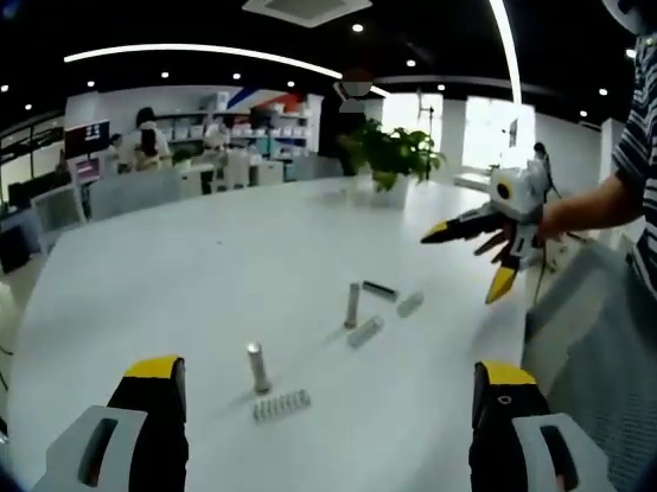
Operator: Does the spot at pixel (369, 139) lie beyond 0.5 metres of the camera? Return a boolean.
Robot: true
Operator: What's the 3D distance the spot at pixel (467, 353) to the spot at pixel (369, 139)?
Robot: 0.801 metres
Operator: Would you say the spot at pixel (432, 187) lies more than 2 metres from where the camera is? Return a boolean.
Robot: false
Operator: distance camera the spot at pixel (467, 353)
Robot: 0.246 metres
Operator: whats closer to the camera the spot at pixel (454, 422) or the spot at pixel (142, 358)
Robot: the spot at pixel (454, 422)
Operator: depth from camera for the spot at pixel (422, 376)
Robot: 0.222 metres
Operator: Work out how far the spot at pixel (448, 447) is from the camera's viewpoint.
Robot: 0.141 metres
